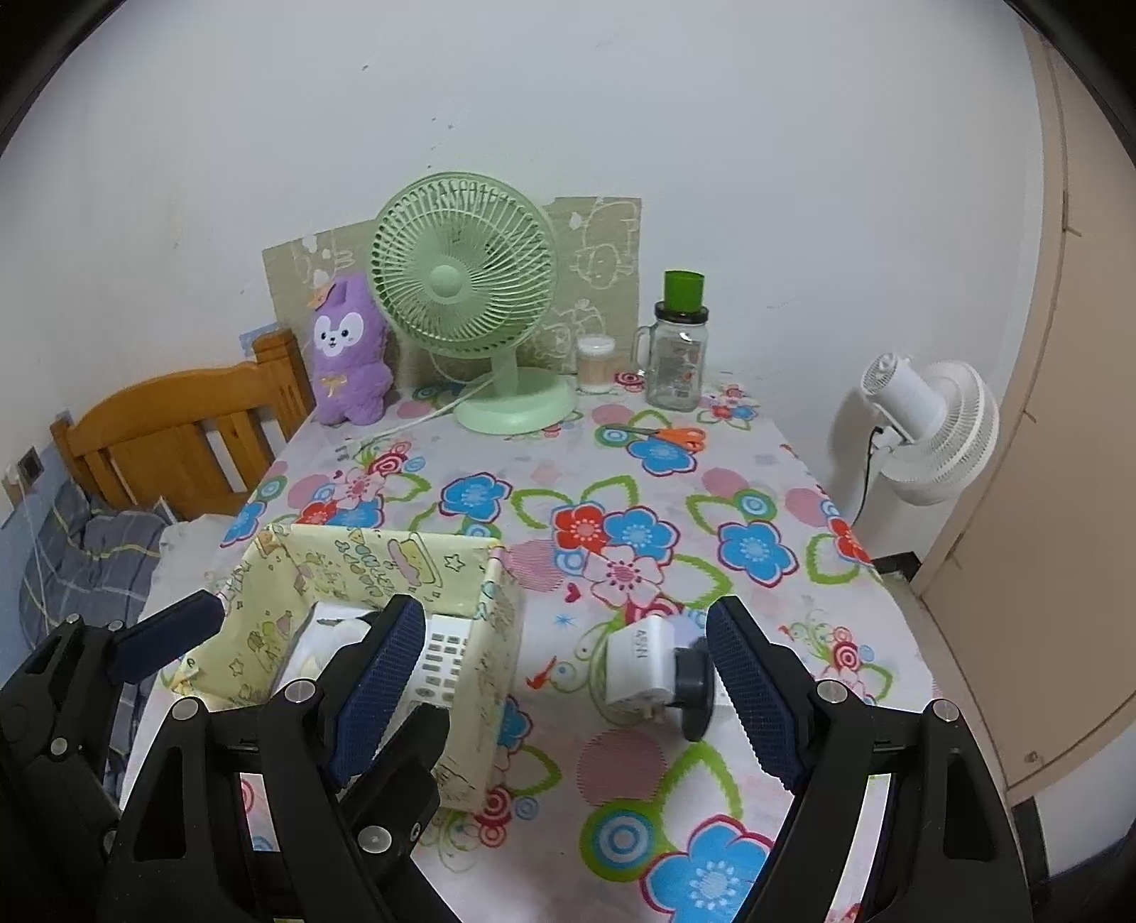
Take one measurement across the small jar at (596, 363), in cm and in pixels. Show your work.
Real span ≈ 8.2 cm
Edges: (595, 336), (598, 392)
Apparent span = √((598 - 595)² + (392 - 336)²) = 56 px
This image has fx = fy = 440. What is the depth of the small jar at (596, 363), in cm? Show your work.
Distance from the camera = focal length × real span / apparent span = 440 × 8.2 / 56 = 64.4 cm
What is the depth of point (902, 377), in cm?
53.3
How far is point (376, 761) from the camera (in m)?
0.077
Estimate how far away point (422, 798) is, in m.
0.075
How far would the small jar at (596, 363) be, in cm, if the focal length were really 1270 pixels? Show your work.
Distance from the camera = focal length × real span / apparent span = 1270 × 8.2 / 56 = 186.0 cm
